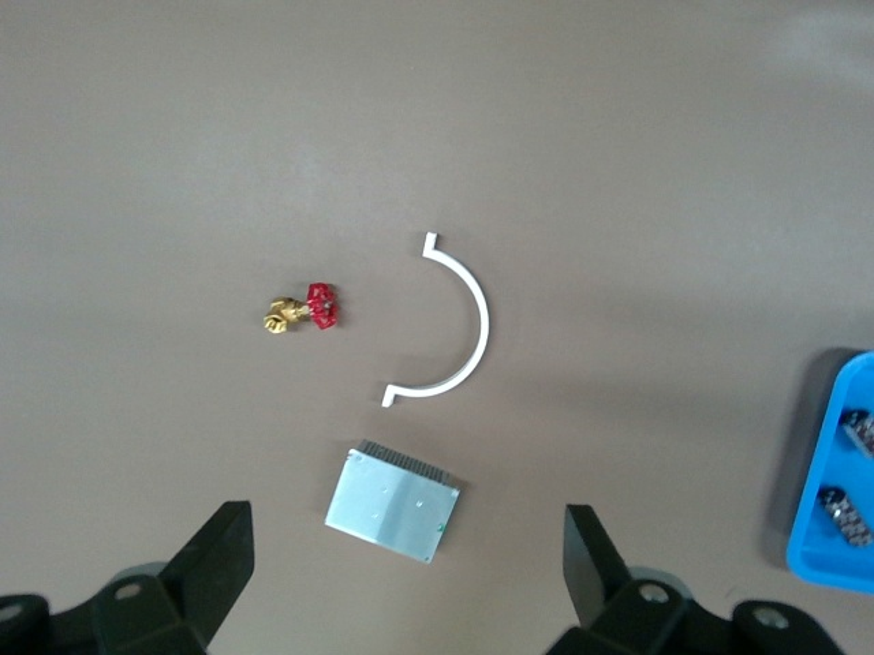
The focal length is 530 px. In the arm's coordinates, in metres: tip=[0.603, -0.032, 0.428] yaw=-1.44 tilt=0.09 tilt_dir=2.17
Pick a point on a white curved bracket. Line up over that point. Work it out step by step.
White curved bracket: pixel (414, 392)
Spot straight below the gripper: (462, 339)
Offset right in the image ~ -0.053 m
Offset up in the image ~ -0.055 m
Image right, in the arm's axes = (cos(yaw), sin(yaw)) = (cos(-1.44), sin(-1.44)) = (0.130, -0.991)
Image up, in the arm's axes = (-sin(yaw), cos(yaw)) = (0.991, 0.130)
Move = offset right * image right + offset up * image up = -0.053 * (0.130, -0.991) + (-0.055) * (0.991, 0.130) = (-0.061, 0.045) m
Target = tip + move = (0.603, -0.032) + (-0.061, 0.045) = (0.542, 0.013) m
Distance to move = sqrt((-0.061)**2 + 0.045**2) = 0.076 m
Lined up before the move (within 0.02 m)? 0.076 >= 0.02, so no
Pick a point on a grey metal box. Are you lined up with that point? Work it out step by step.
Grey metal box: pixel (392, 501)
Spot straight below the gripper: (462, 339)
Offset right in the image ~ -0.079 m
Offset up in the image ~ -0.179 m
Image right, in the arm's axes = (cos(yaw), sin(yaw)) = (cos(-1.44), sin(-1.44)) = (0.130, -0.991)
Image up, in the arm's axes = (-sin(yaw), cos(yaw)) = (0.991, 0.130)
Move = offset right * image right + offset up * image up = -0.079 * (0.130, -0.991) + (-0.179) * (0.991, 0.130) = (-0.188, 0.055) m
Target = tip + move = (0.603, -0.032) + (-0.188, 0.055) = (0.415, 0.023) m
Distance to move = sqrt((-0.188)**2 + 0.055**2) = 0.196 m
Lined up (within 0.02 m)? 0.196 >= 0.02, so no
